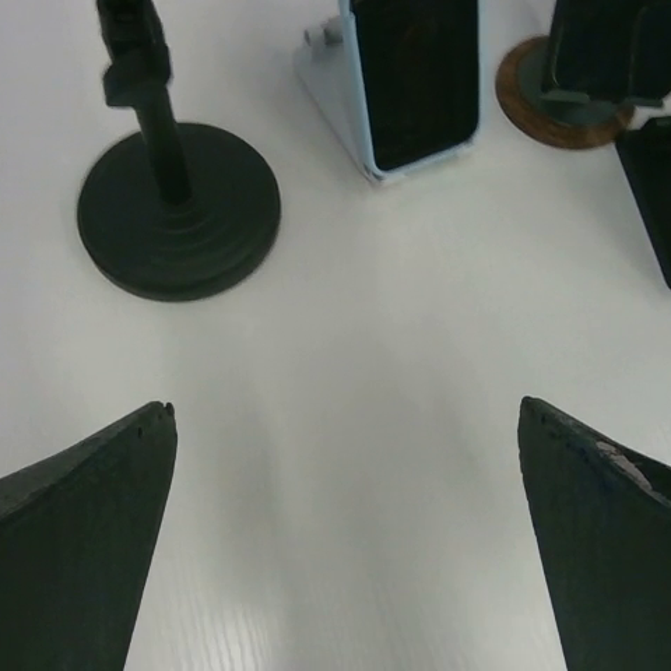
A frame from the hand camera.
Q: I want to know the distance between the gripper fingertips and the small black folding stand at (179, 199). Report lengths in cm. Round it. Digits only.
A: 22
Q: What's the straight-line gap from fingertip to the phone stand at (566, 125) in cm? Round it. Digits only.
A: 31
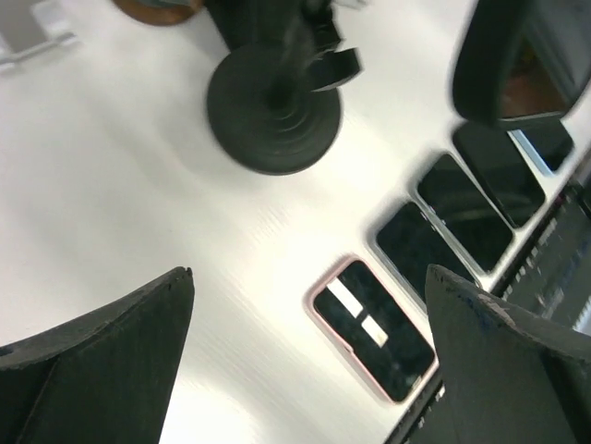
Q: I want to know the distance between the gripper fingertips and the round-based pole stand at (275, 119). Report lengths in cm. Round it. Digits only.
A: 22
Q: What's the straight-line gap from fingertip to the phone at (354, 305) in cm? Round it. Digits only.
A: 26
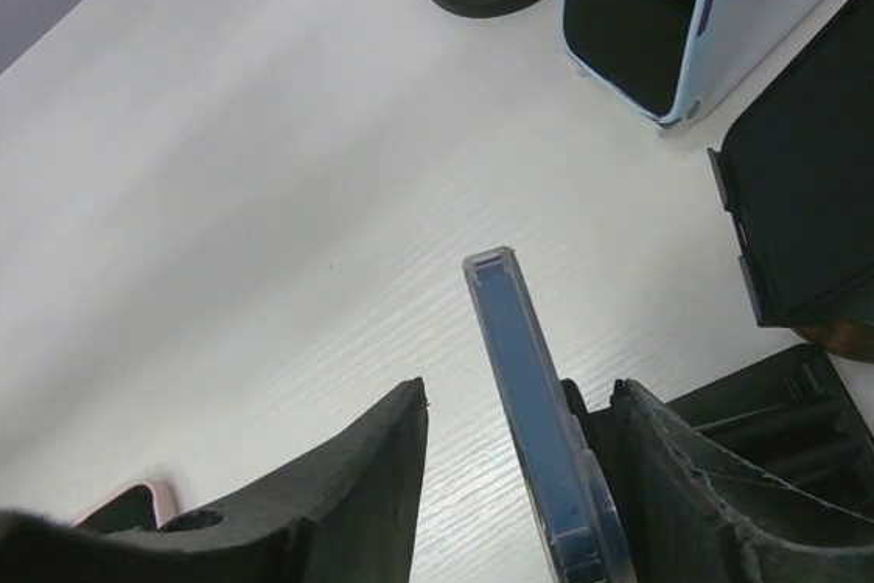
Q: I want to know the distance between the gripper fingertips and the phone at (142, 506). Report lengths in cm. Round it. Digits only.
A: 28
